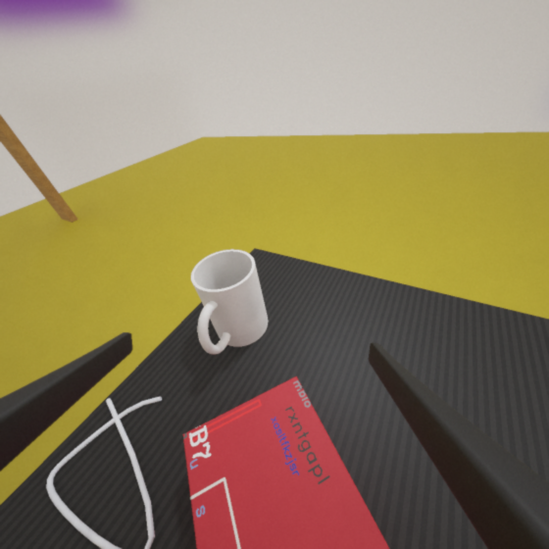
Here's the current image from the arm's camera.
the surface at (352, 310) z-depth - 0.323 metres
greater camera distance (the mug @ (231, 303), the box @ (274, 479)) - the mug
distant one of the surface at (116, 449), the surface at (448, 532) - the surface at (116, 449)
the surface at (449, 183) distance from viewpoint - 2.152 metres
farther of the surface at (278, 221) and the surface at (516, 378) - the surface at (278, 221)
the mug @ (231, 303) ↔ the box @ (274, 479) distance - 0.148 metres
